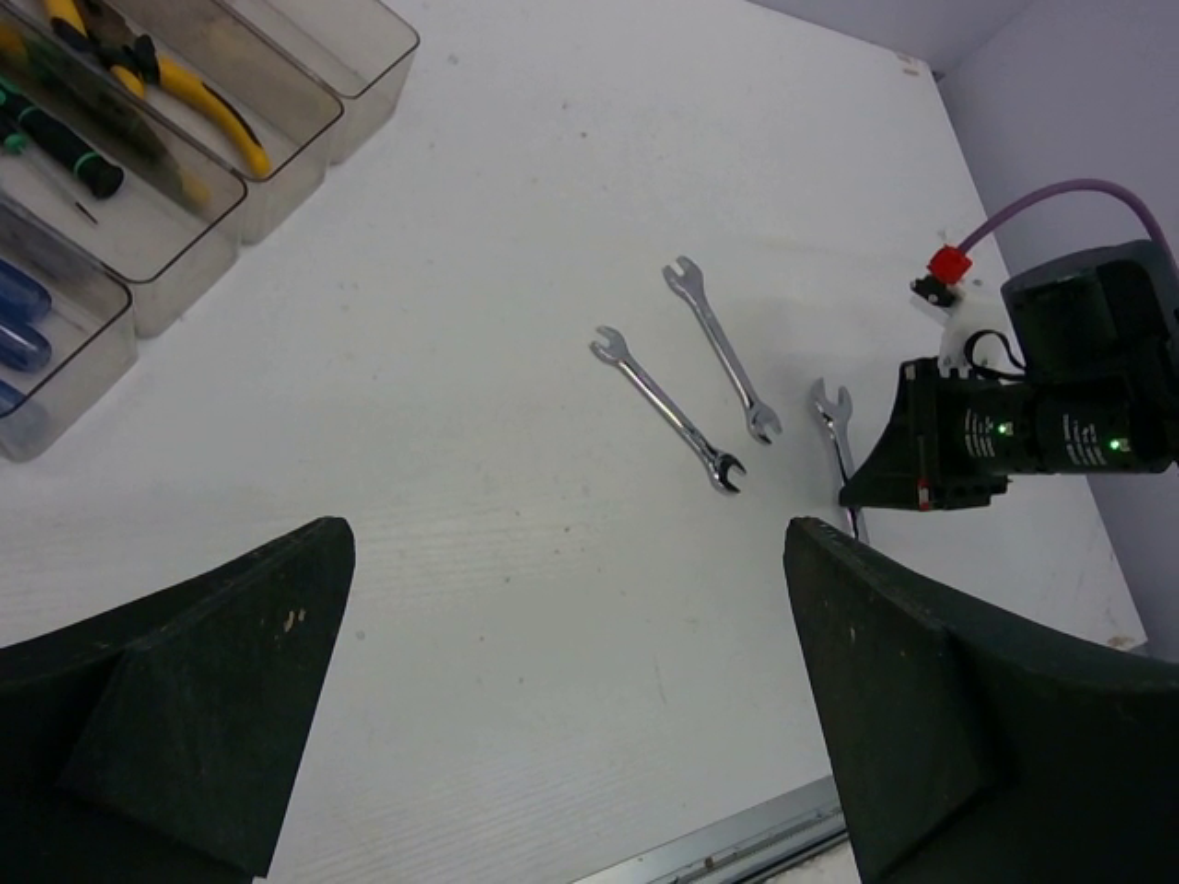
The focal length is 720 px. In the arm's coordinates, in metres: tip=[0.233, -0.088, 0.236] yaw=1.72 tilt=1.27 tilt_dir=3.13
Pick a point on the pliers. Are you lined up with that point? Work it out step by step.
Pliers: at (133, 69)
Going straight down, the gripper lands at: (344, 635)
Offset right in the picture ≈ -0.147 m
Offset up in the picture ≈ 0.290 m
Picture right, in the arm's axes = (cos(yaw), sin(yaw)) = (cos(1.72), sin(1.72)) = (-0.149, 0.989)
Picture up, in the arm's axes = (-sin(yaw), cos(yaw)) = (-0.989, -0.149)
Move = offset right × picture right + offset up × picture up = -0.147 × (-0.149, 0.989) + 0.290 × (-0.989, -0.149) = (-0.265, -0.189) m
New position = tip + move = (0.233, -0.088) + (-0.265, -0.189) = (-0.032, -0.277) m
Distance to move = √((-0.265)² + (-0.189)²) = 0.325 m
Lined up (within 0.02 m)? 0.325 ≥ 0.02, so no
